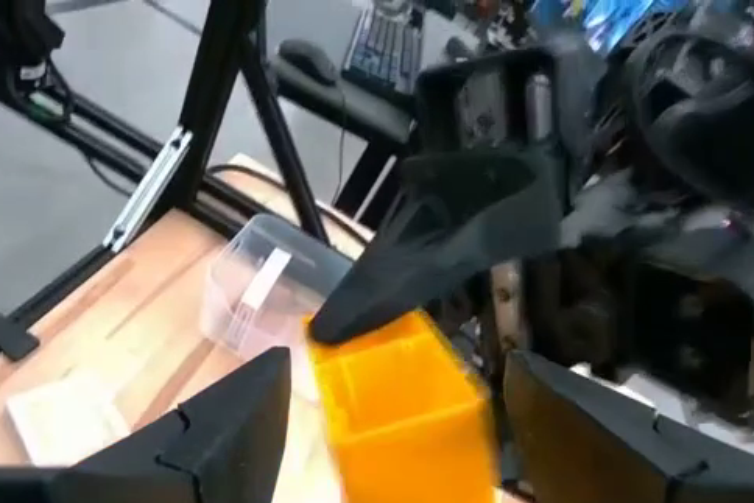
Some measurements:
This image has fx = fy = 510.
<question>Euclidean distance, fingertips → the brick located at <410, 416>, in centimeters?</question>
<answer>I'd put it at 1.2 cm.</answer>
